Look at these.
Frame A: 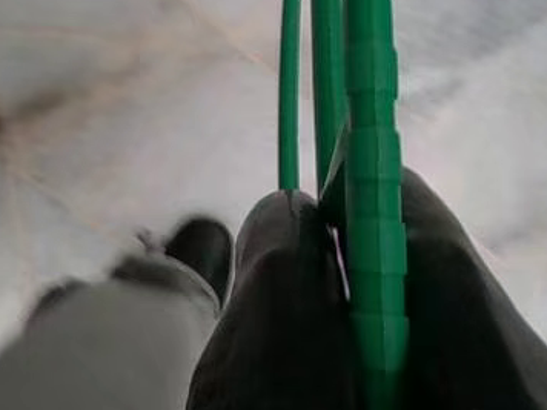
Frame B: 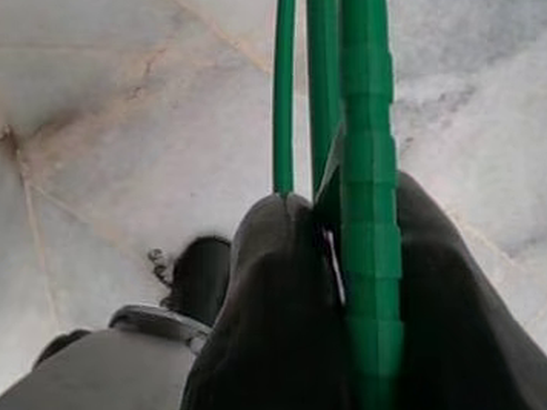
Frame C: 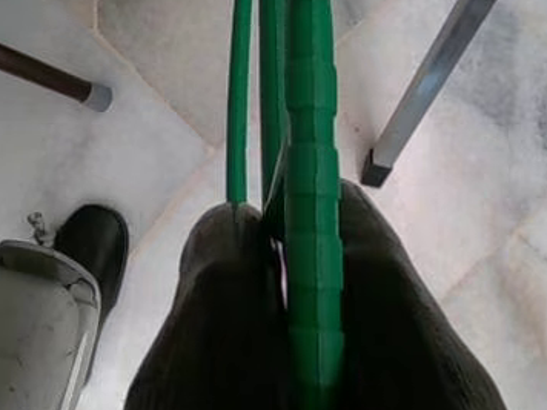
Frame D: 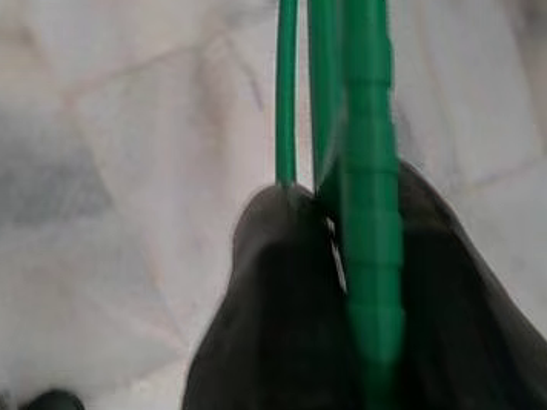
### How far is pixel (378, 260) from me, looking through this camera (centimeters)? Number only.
6

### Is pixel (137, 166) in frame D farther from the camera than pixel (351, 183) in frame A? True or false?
True.

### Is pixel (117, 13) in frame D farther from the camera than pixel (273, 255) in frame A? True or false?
True.

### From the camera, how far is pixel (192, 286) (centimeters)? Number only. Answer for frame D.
68

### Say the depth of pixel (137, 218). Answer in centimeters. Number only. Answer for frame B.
63

